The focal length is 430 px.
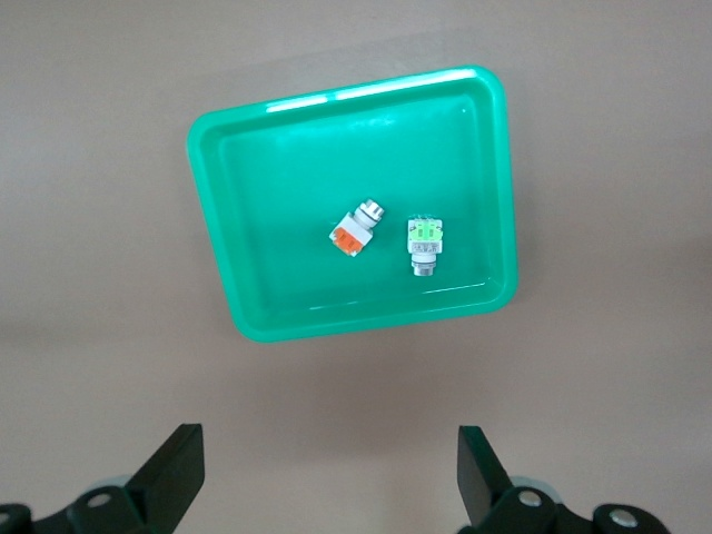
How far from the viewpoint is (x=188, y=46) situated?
0.450m

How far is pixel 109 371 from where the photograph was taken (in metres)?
0.566

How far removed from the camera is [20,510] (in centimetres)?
9.9

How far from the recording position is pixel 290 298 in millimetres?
528

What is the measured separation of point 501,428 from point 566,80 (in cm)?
42.7

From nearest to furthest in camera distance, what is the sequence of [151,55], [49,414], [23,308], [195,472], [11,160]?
[195,472] → [151,55] → [11,160] → [23,308] → [49,414]

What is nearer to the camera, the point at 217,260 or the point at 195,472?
the point at 195,472

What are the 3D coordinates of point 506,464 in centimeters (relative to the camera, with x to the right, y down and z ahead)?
(20.1, 26.3, 58.4)

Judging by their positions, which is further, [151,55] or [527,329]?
[527,329]

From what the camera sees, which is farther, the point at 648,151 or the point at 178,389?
the point at 178,389

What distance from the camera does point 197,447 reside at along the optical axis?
5.73 inches

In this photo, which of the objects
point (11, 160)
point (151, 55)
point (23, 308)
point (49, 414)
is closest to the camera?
point (151, 55)

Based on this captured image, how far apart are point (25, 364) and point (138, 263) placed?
22.6cm

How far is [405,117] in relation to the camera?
462 millimetres

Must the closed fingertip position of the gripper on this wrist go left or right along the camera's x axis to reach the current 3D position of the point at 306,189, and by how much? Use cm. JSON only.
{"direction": "left", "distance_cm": 5.0}

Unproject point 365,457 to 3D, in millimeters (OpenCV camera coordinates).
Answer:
(8, 255, 590)

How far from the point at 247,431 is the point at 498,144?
0.479 metres

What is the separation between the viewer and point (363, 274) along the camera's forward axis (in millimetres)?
515

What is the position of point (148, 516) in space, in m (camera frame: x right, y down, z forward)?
(-0.054, 0.063, 0.110)

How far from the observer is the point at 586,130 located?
0.460 meters

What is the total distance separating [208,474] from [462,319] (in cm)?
41.8

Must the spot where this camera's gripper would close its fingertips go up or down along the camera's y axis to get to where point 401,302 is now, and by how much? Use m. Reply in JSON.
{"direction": "up", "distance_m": 0.026}

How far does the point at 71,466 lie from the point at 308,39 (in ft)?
2.152

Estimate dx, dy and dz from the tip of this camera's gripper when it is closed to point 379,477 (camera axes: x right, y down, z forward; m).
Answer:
(0.039, 0.225, 0.434)

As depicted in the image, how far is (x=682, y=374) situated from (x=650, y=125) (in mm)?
312

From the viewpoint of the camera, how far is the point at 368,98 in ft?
1.443

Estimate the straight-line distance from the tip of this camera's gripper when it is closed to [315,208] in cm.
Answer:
36.0
